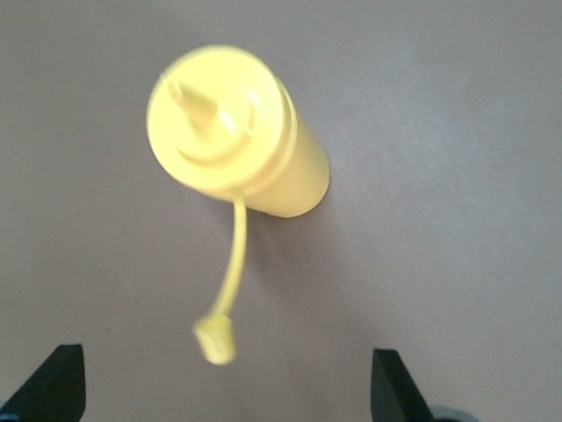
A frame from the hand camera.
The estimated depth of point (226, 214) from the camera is 15 inches.
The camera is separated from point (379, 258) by 14 inches.
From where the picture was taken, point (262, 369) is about 14 inches away.
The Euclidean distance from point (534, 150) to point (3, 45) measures 18 inches.
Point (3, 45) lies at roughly 17 inches from the camera.
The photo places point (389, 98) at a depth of 14 inches.
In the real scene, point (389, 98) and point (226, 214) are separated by 6 inches, point to point.
